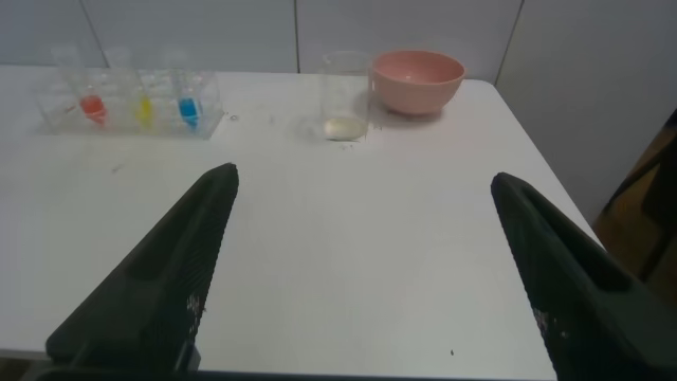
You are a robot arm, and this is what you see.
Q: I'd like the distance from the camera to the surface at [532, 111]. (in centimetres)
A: Approx. 73.7 centimetres
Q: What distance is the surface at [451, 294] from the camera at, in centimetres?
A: Approx. 31.7 centimetres
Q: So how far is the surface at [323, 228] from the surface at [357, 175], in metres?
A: Approx. 0.102 metres
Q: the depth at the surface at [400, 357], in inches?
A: Approx. 10.8 inches
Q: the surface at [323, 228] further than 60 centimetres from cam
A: No
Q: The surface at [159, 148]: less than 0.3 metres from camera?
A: No
